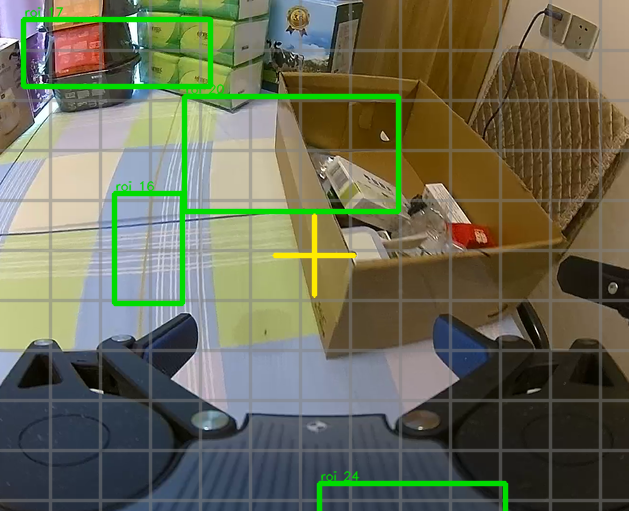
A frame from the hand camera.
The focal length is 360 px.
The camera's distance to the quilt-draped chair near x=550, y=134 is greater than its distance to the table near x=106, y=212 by 25.3 cm.
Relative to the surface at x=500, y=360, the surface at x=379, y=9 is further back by 59.4 cm.
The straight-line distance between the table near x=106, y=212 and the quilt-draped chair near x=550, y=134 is 87.1 cm.
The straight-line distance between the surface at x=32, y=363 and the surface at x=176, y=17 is 65.6 cm.
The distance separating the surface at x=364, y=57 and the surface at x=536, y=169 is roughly 49.1 cm.
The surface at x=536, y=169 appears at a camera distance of 71.2 cm.
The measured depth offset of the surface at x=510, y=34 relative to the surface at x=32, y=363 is 67.5 cm.
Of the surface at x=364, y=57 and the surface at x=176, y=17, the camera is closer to the surface at x=176, y=17.
